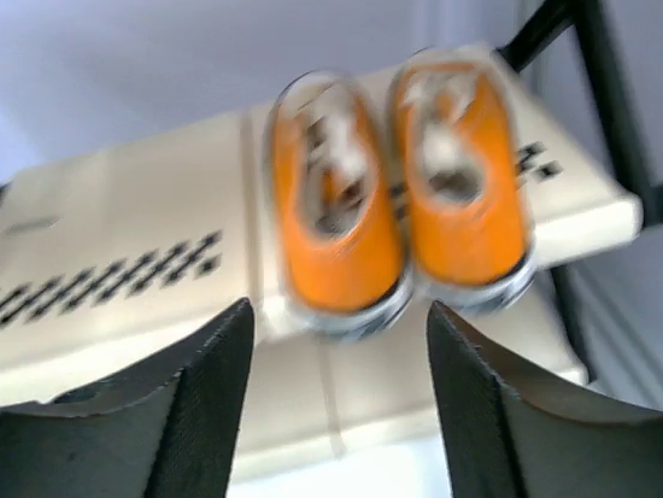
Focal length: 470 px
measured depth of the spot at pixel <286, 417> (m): 0.446
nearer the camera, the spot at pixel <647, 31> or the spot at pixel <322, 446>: spot at pixel <647, 31>
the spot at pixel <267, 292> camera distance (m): 0.288
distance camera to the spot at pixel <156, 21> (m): 0.466
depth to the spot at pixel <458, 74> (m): 0.325
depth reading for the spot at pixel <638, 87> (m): 0.366
